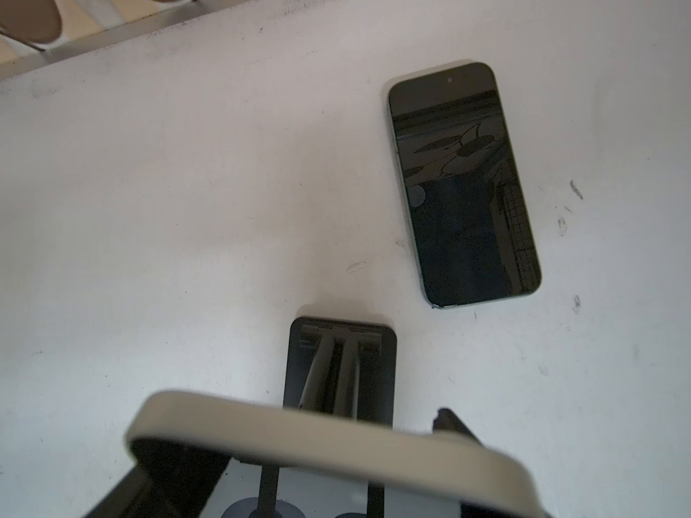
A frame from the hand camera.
depth at point (128,363) - 21 cm
point (303,261) observed depth - 22 cm
range point (415,276) to point (216,108) - 20 cm
measured depth of point (415,276) - 21 cm
point (581,482) to point (508,68) straight line - 25 cm
measured distance point (128,363) to point (663,397) - 35 cm
